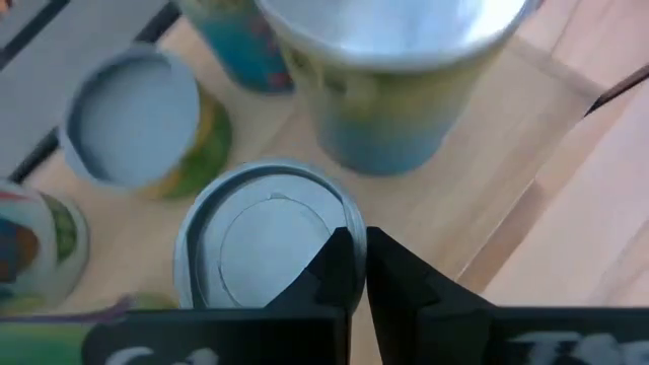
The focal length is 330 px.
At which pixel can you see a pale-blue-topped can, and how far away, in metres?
[137,121], 0.151 metres

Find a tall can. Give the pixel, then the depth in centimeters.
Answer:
(394, 82), 7.5 centimeters

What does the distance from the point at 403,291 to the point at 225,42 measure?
11.9 cm

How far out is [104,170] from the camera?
14.4cm

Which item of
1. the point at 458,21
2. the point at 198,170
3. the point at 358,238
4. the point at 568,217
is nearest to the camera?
the point at 458,21

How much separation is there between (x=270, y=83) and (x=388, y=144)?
8.0 cm

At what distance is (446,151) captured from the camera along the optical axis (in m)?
0.162

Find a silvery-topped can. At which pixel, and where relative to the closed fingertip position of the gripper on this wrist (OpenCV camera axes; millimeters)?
(266, 243), offset (-32, 1, 6)

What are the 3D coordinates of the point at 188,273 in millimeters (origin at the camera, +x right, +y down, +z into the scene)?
(-48, 30, 113)

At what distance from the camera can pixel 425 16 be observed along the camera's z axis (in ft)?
0.226

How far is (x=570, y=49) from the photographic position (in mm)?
214

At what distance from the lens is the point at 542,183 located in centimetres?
19.8

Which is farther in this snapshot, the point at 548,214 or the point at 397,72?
the point at 548,214

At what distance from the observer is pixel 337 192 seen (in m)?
0.112

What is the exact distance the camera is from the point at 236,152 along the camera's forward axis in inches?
6.77

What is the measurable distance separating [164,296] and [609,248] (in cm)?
24.3

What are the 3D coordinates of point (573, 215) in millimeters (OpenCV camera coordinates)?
(145, 18, 192)

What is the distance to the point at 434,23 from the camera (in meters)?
0.068

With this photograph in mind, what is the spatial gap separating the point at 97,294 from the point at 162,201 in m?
0.055

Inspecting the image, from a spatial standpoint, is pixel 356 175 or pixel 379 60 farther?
pixel 356 175
